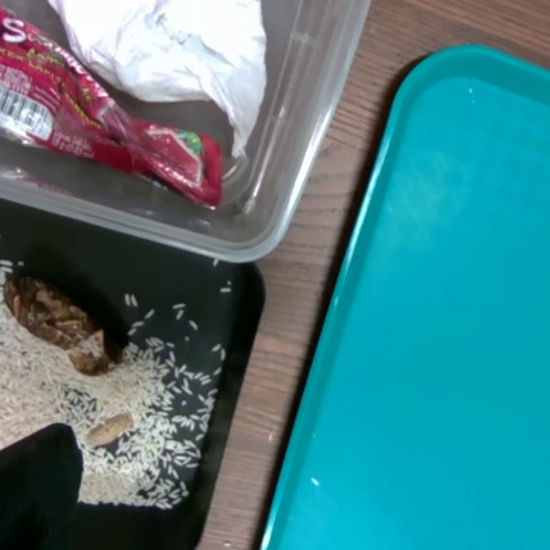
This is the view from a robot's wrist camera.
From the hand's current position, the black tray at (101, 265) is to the left.
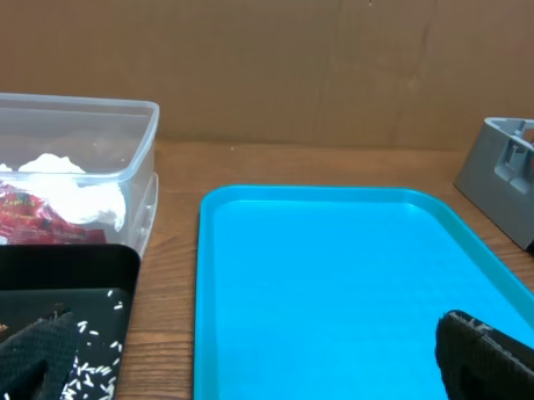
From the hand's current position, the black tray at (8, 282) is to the left.
